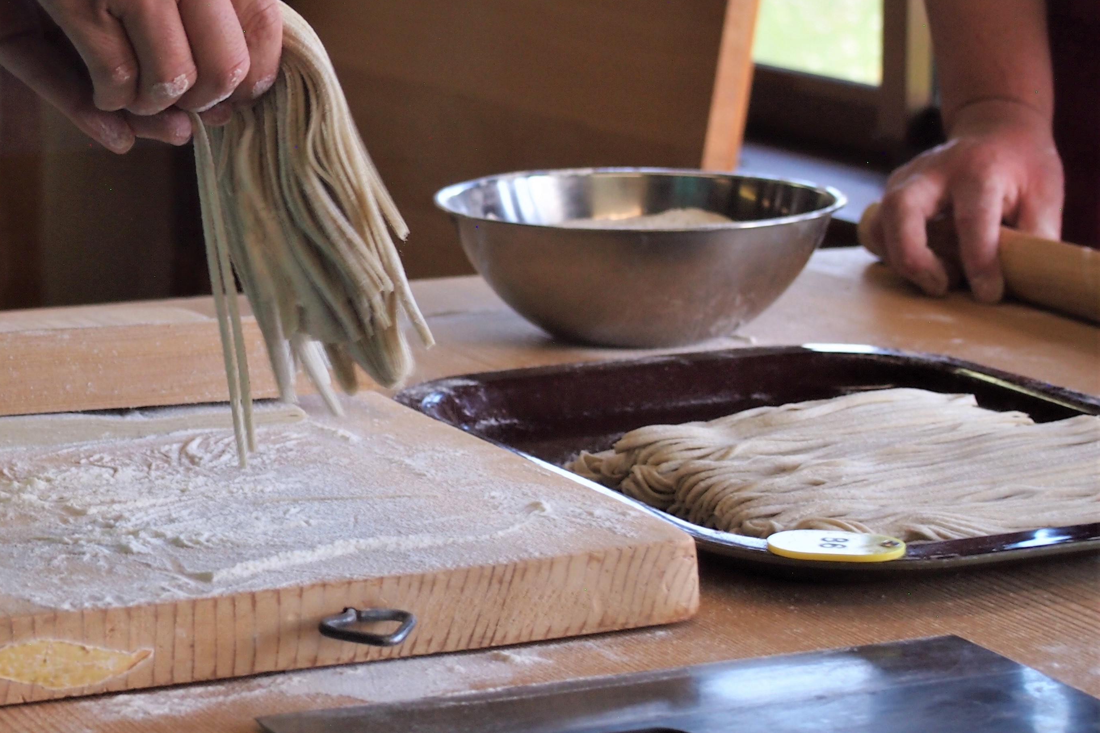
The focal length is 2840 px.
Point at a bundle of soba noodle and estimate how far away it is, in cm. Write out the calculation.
Position in the image: (303, 237)
Edges: (283, 3), (335, 410)
Size in pixels = √((335 − 283)² + (410 − 3)²) = 410 px
Physical size ≈ 18.2 cm
Depth = focal length × physical size / size in pixels = 2840 × 18.2 / 410 = 126.1 cm
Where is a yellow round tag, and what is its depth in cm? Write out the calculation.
Position in the image: (836, 545)
Edges: (767, 542), (907, 550)
Size in pixels = √((907 − 767)² + (550 − 542)²) = 140 px
Physical size ≈ 5.7 cm
Depth = focal length × physical size / size in pixels = 2840 × 5.7 / 140 = 115.6 cm
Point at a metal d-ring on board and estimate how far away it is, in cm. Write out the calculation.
Position in the image: (369, 636)
Edges: (320, 627), (415, 627)
Size in pixels = 415 − 320 = 95 px
Physical size ≈ 3.6 cm
Depth = focal length × physical size / size in pixels = 2840 × 3.6 / 95 = 107.6 cm
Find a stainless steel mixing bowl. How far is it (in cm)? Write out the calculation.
Position in the image: (636, 260)
Edges: (464, 247), (812, 250)
Size in pixels = √((812 − 464)² + (250 − 247)²) = 348 px
Physical size ≈ 19.0 cm
Depth = focal length × physical size / size in pixels = 2840 × 19.0 / 348 = 155.1 cm
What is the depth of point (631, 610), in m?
1.135
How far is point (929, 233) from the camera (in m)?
1.754
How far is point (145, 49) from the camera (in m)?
1.156
